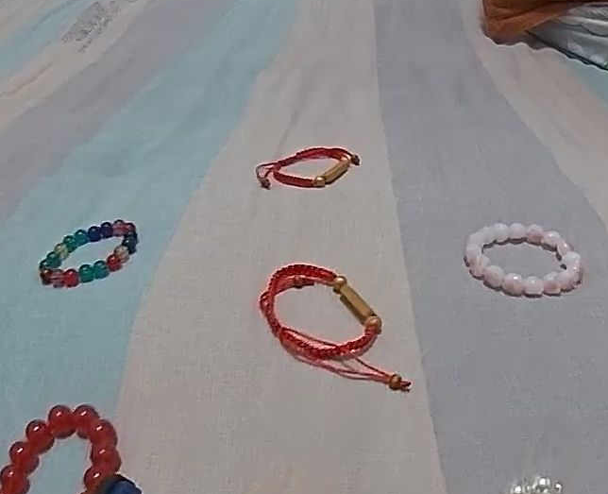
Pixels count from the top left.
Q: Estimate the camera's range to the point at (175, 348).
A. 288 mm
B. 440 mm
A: A.
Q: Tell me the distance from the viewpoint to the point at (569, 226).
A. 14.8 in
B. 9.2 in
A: A.
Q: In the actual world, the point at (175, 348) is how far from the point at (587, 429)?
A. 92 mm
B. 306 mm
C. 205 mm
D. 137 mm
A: C.
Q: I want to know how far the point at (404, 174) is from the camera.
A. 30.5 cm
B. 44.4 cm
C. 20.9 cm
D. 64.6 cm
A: B.
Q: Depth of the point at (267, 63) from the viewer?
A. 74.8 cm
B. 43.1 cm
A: A.
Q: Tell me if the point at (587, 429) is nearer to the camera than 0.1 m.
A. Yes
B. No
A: B.
